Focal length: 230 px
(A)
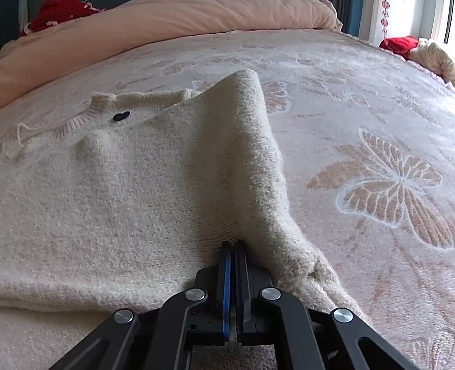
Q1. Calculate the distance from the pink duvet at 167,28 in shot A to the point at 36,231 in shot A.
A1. 30.0 in.

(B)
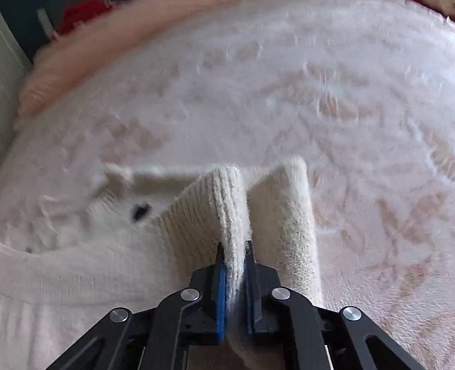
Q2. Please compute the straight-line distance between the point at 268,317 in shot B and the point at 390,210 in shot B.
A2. 5.6 in.

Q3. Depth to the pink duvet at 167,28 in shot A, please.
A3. 25.2 in.

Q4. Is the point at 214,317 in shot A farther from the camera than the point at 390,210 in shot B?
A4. No.

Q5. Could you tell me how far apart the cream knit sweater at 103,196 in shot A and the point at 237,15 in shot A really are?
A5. 35.3 in.

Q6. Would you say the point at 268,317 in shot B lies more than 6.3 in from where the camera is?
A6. No.

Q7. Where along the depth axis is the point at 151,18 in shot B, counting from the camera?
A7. 27.7 in.

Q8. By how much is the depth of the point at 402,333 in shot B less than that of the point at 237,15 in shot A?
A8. 25.1 in.

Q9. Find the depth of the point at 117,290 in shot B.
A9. 6.9 in.

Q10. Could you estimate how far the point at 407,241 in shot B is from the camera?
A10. 5.2 in.

